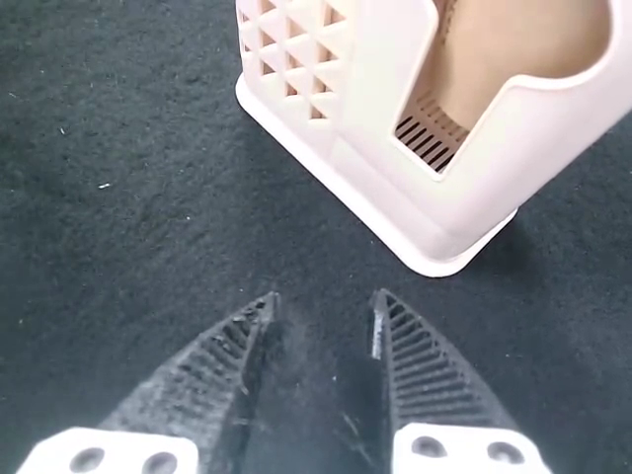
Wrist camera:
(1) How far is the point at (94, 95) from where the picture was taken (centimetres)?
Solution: 21.4
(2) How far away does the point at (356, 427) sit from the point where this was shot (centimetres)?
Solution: 16.3
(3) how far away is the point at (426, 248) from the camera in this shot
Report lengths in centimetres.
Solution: 18.9
